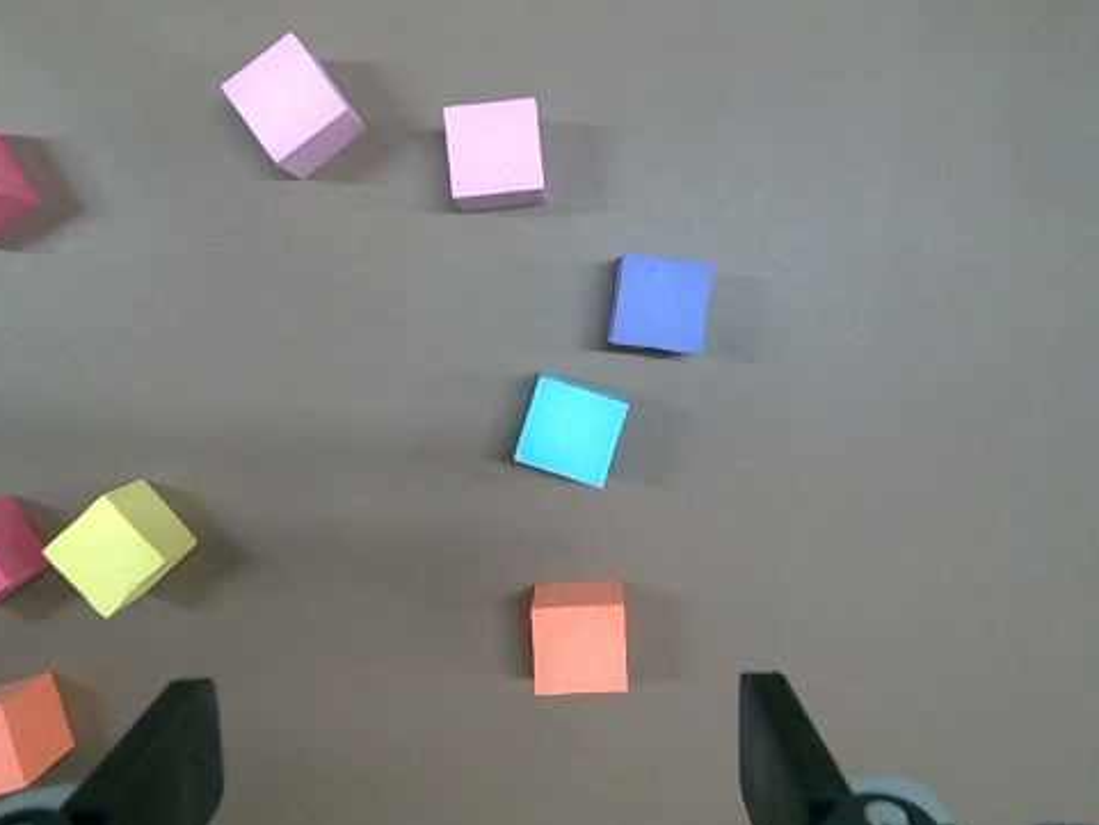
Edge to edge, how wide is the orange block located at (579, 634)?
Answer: 6.3 cm.
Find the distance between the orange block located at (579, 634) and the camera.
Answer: 58.2 cm.
